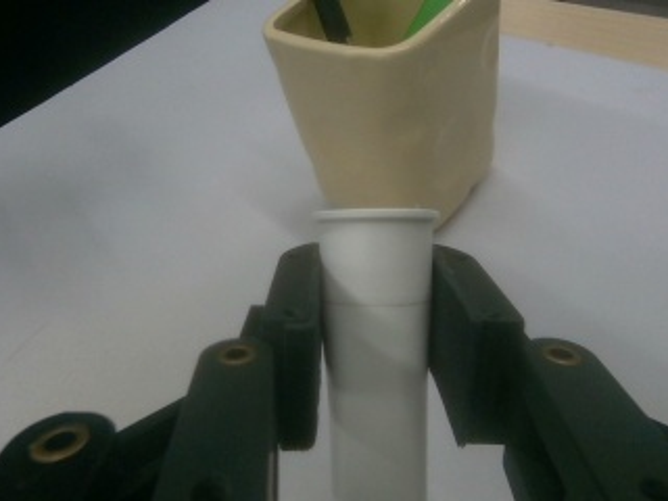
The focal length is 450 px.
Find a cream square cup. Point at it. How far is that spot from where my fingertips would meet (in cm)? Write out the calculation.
Where the fingertips would meet: pixel (368, 285), depth ≈ 11.2 cm
Cream square cup: pixel (391, 94), depth ≈ 17.2 cm
Ahead = object depth - fingertip depth = 17.2 - 11.2 = 6.0 cm
Right of the fingertips ≈ 1.3 cm
Down from the fingertips ≈ -6.8 cm
Distance = √(ahead² + right² + down²) = √(6.0² + 1.3² + (-6.8)²) = 9.2 cm
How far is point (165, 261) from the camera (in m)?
0.281
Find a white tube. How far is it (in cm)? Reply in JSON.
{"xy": [374, 241], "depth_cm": 7.6}
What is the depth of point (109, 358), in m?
0.246
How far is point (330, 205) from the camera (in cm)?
27.7
